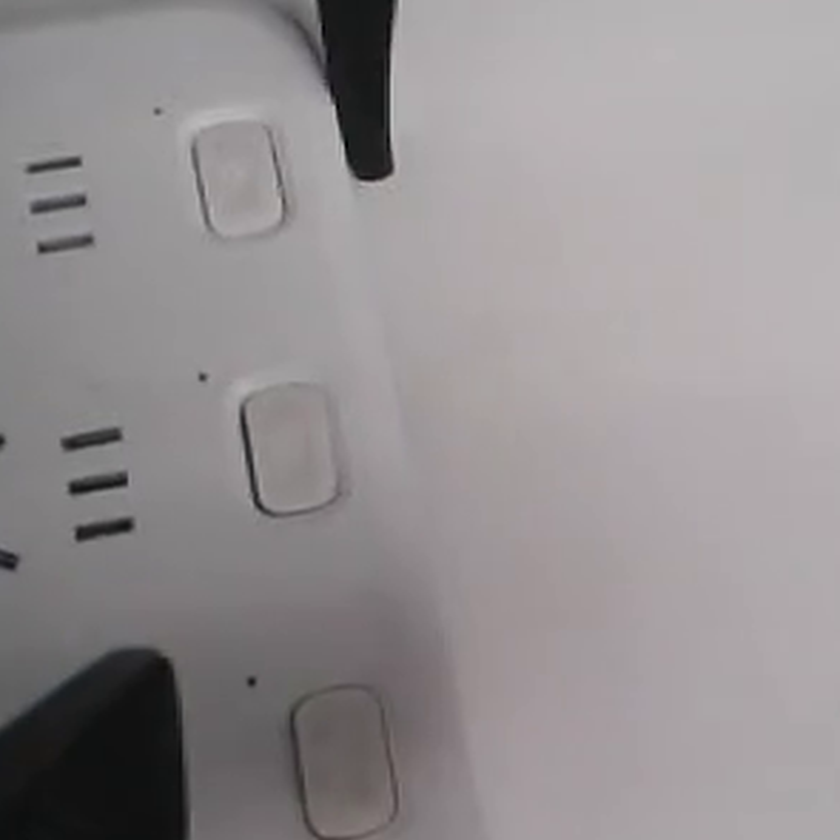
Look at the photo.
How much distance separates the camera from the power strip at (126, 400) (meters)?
approx. 0.187 meters
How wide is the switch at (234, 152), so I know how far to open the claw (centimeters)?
approx. 1.1 centimeters
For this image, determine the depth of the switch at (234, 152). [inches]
approx. 7.9 inches
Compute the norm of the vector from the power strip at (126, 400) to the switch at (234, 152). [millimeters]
approx. 40 millimeters
